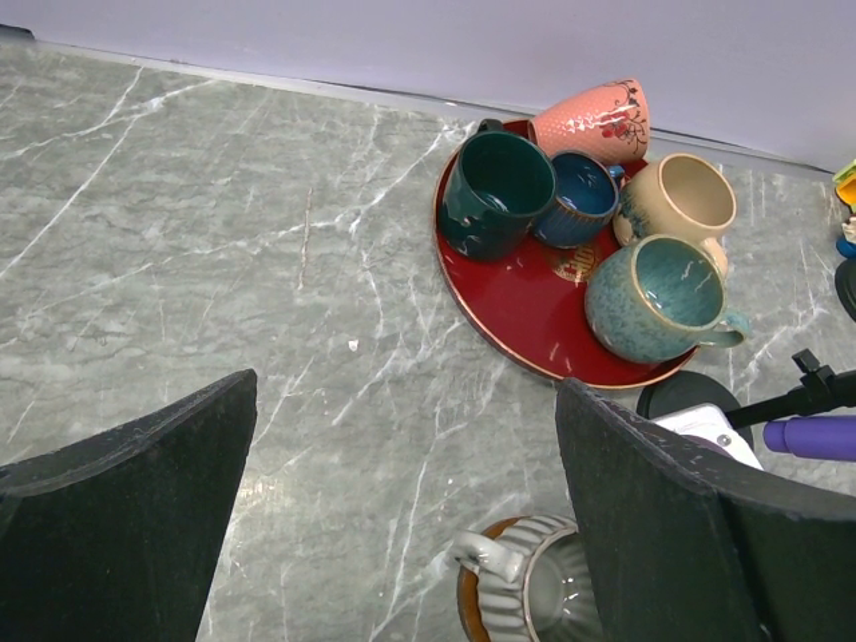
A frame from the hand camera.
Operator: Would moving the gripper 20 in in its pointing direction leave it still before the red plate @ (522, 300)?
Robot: No.
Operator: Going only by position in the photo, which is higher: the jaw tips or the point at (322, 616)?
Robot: The jaw tips.
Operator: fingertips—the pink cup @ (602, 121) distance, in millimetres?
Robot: 442 mm.
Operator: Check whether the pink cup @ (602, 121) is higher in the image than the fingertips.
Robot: Yes.
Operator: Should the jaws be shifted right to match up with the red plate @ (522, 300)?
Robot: Yes.
